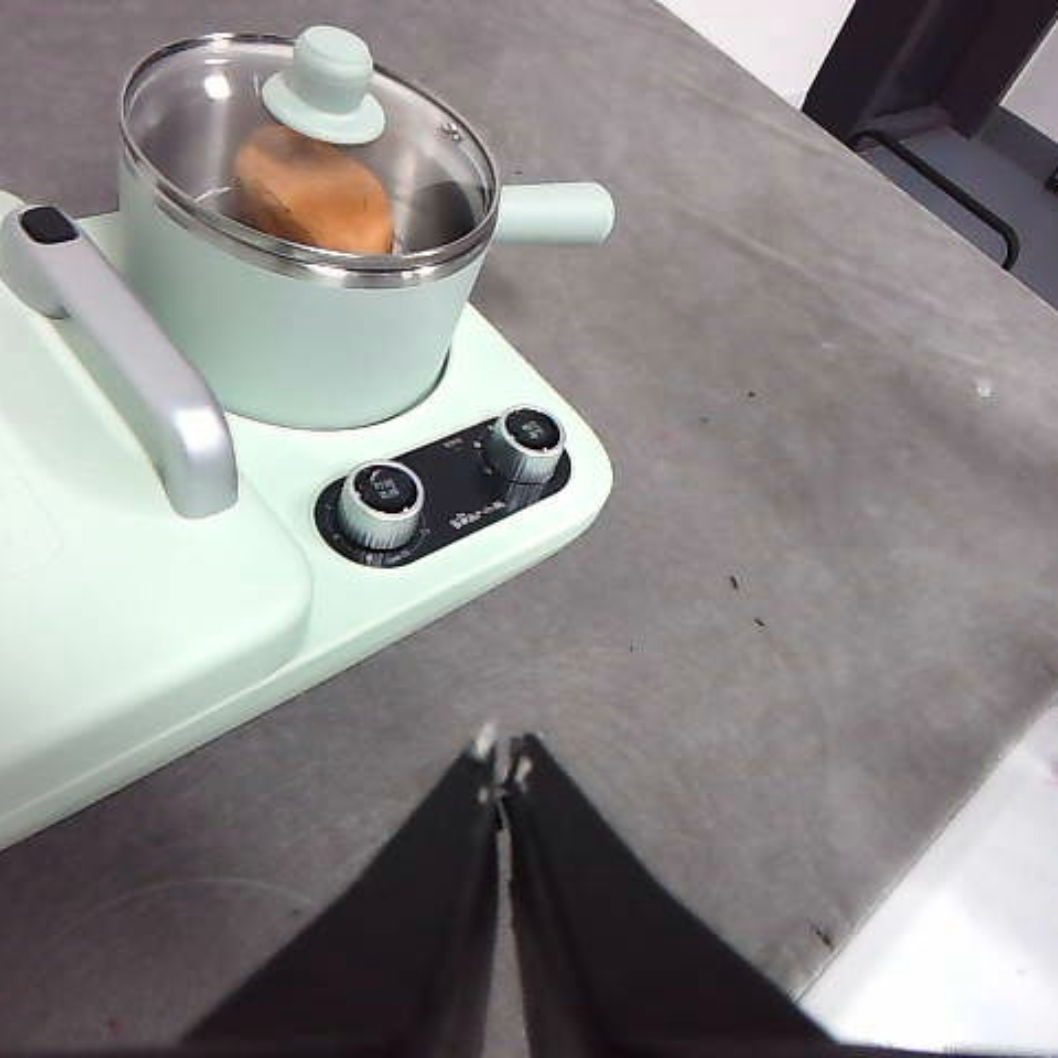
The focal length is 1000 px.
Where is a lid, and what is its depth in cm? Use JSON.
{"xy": [201, 93], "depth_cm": 43.3}
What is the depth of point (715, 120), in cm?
88.9
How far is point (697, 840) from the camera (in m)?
0.433
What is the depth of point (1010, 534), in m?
0.638
